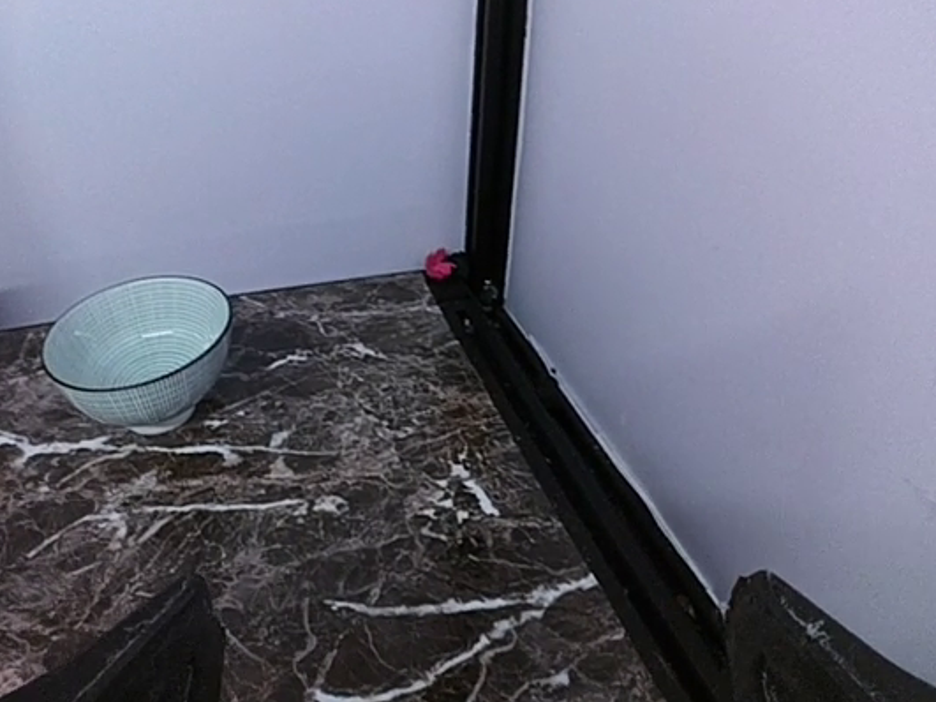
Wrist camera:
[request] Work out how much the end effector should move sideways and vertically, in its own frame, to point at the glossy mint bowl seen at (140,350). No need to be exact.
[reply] left by 203 mm, down by 75 mm
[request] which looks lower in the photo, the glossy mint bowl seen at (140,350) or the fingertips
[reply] the fingertips
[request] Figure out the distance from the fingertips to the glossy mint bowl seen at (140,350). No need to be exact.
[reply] 311 mm
